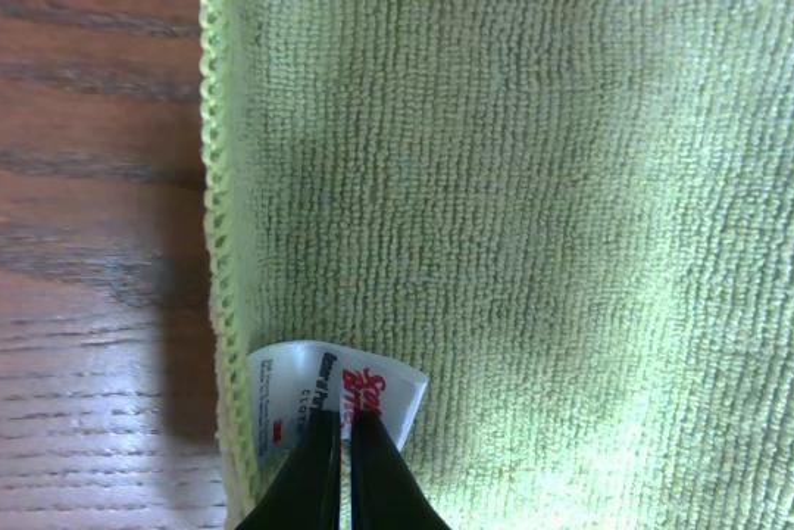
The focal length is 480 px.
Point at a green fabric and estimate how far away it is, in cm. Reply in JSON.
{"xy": [508, 199], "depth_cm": 8.8}
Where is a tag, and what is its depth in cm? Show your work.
Location: (312, 374)
Opposite edges: (253, 405), (425, 387)
Span in pixels = √((425 - 253)² + (405 - 387)²) = 173 px
Actual span ≈ 3.2 cm
Distance from the camera = focal length · actual span / span in pixels = 480 · 3.2 / 173 = 8.9 cm
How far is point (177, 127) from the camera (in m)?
0.082
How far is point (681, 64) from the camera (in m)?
0.087
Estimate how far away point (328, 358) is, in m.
0.089
